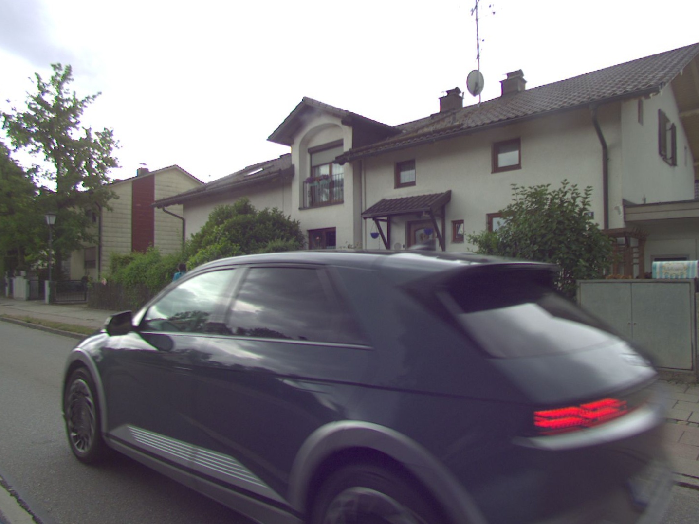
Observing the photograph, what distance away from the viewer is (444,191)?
13375 mm

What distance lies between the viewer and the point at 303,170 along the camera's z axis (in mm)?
17259

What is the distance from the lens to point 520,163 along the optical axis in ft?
39.2

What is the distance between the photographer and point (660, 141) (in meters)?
12.8

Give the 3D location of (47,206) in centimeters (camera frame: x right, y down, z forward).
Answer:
(-1685, -305, 2739)

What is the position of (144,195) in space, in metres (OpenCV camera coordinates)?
(-13.73, -4.32, 32.74)

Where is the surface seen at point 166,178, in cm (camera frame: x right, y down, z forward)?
(-1264, -561, 3384)

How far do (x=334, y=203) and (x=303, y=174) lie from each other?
1.77 meters

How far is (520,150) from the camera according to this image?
1193cm

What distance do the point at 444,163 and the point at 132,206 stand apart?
25.2 meters

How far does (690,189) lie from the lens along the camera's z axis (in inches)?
644

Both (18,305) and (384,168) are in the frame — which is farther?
(18,305)

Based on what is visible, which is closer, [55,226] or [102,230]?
[55,226]

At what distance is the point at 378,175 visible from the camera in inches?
590

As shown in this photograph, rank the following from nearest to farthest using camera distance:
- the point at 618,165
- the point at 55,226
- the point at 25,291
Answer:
the point at 618,165, the point at 25,291, the point at 55,226

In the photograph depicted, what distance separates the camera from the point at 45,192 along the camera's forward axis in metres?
30.1

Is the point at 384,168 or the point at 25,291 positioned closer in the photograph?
the point at 384,168

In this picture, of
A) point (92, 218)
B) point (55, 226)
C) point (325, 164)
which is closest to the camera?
point (325, 164)

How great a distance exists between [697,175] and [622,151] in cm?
985

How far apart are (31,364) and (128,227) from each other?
25.9 meters

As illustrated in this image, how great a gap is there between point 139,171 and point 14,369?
104 feet

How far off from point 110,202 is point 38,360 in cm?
2538

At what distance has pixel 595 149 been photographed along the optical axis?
35.0ft
